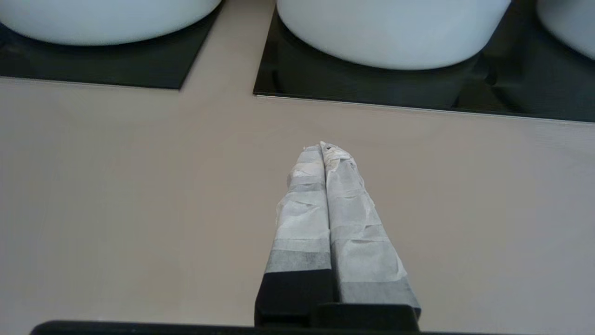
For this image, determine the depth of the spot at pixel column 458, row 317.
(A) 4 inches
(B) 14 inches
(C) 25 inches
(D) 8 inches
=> (D) 8 inches
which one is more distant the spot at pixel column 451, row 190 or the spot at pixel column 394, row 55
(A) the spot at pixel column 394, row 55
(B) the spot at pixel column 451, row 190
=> (A) the spot at pixel column 394, row 55
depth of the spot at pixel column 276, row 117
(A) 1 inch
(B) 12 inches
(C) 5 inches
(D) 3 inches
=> (B) 12 inches
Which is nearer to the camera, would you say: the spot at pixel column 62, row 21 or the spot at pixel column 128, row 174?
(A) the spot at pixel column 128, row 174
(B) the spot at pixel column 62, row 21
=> (A) the spot at pixel column 128, row 174
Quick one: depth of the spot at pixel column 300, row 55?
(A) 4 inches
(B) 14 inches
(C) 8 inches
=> (B) 14 inches
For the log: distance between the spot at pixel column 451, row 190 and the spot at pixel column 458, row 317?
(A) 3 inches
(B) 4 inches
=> (B) 4 inches
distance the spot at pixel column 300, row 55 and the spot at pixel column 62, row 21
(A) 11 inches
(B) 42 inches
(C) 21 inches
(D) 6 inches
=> (A) 11 inches
